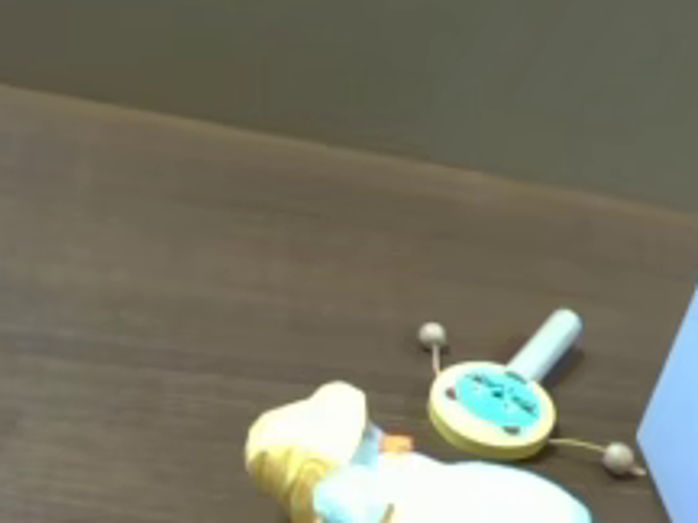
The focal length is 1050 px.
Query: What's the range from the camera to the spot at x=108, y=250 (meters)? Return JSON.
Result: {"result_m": 0.474}
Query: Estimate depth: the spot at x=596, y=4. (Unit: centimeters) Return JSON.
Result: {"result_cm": 57.3}
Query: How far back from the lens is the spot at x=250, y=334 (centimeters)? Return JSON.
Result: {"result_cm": 43.8}
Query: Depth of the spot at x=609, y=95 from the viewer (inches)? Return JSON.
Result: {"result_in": 23.6}
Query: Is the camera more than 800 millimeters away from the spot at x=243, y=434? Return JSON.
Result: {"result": false}
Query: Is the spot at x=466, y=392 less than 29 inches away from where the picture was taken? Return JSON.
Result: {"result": true}
